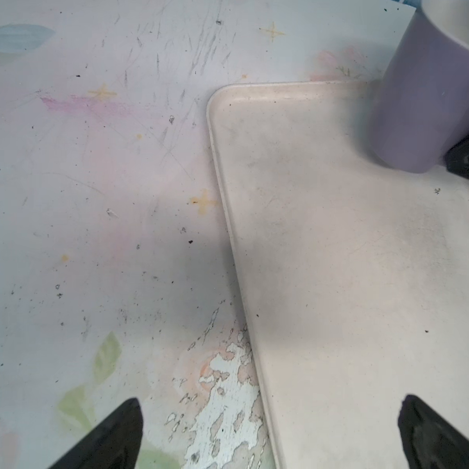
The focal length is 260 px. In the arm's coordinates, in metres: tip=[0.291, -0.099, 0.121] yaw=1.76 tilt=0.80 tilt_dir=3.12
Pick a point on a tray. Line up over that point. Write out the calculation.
Tray: at (387, 301)
Where the gripper would land: (239, 367)
Offset right in the image ≈ 0.130 m
Offset up in the image ≈ 0.050 m
Image right, in the arm's axes = (cos(yaw), sin(yaw)) = (cos(1.76), sin(1.76)) = (-0.188, 0.982)
Image up, in the arm's axes = (-sin(yaw), cos(yaw)) = (-0.982, -0.188)
Move = offset right × image right + offset up × image up = 0.130 × (-0.188, 0.982) + 0.050 × (-0.982, -0.188) = (-0.074, 0.118) m
New position = tip + move = (0.291, -0.099) + (-0.074, 0.118) = (0.217, 0.019) m
Length of the move = √((-0.074)² + 0.118²) = 0.139 m
Lined up before the move (within 0.02 m)? 0.139 ≥ 0.02, so no
